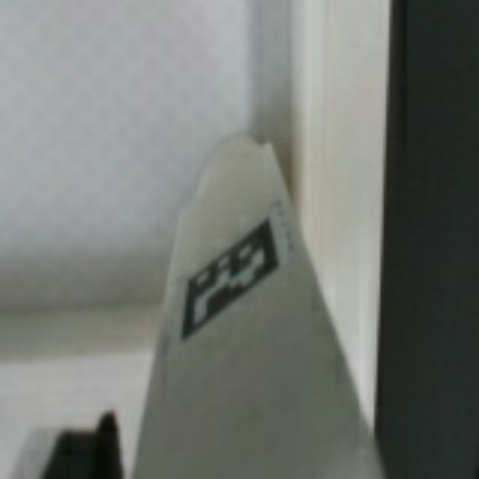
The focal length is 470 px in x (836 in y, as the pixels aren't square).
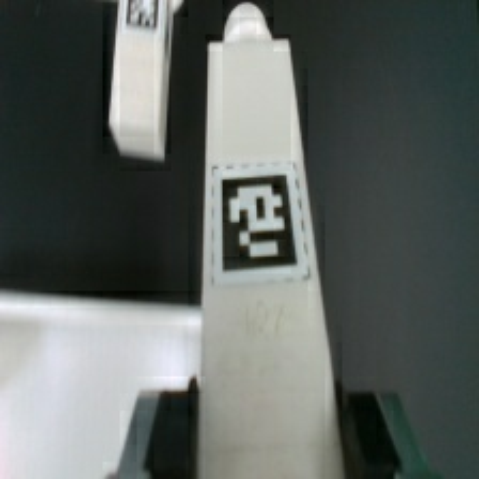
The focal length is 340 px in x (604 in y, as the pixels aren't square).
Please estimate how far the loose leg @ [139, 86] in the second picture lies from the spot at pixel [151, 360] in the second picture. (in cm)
10.1 centimetres
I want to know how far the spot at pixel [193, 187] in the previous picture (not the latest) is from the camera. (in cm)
17.8 centimetres
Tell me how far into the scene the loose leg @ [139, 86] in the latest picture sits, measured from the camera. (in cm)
21.5 centimetres
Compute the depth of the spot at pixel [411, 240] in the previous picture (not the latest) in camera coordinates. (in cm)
18.9 centimetres
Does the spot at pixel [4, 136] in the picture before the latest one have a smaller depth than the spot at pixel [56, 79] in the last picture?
yes
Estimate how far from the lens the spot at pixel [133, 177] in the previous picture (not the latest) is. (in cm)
17.6 centimetres
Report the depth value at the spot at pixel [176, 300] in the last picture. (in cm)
23.3 centimetres
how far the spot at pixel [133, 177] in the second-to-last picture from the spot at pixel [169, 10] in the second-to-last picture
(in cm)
3.7 centimetres
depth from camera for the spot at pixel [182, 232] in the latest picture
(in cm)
23.9 centimetres
